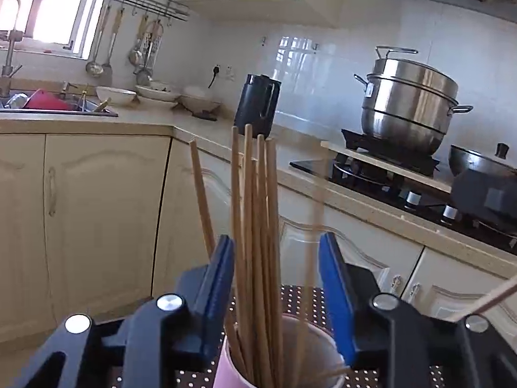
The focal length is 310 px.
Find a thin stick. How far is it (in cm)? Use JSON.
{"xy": [500, 293], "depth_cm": 10.8}
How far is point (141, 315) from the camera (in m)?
0.067
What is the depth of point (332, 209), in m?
0.675
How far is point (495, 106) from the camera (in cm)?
89.7
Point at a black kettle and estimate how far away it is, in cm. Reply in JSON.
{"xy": [259, 96], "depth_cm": 107.6}
